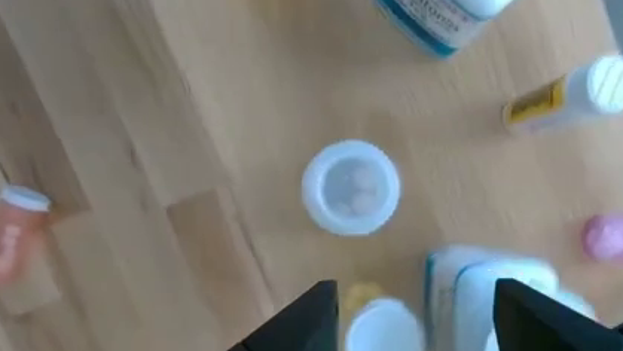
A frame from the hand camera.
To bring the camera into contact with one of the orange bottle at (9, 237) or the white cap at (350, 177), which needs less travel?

the white cap

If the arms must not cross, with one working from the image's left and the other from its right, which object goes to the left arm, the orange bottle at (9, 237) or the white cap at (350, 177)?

the orange bottle

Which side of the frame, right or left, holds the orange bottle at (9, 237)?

left

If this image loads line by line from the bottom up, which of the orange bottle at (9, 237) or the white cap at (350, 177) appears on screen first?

the orange bottle

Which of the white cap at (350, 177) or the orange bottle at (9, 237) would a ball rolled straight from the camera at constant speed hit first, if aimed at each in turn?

the white cap

